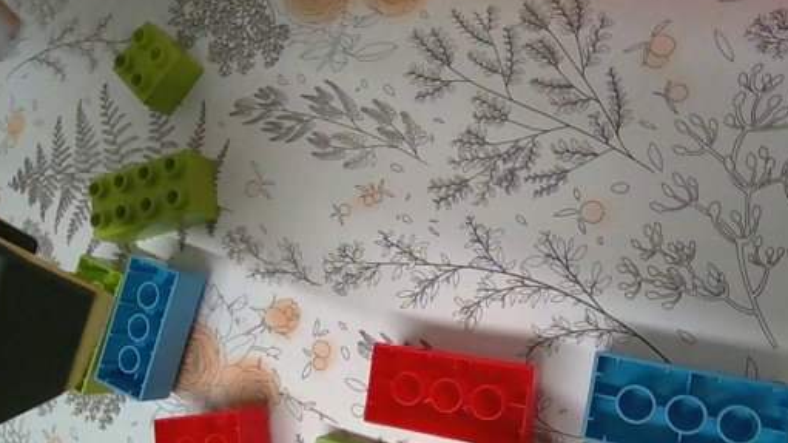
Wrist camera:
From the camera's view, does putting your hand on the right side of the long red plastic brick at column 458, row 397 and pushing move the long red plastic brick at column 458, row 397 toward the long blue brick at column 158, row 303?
Yes
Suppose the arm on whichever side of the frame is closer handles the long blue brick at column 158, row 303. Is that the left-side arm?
Yes
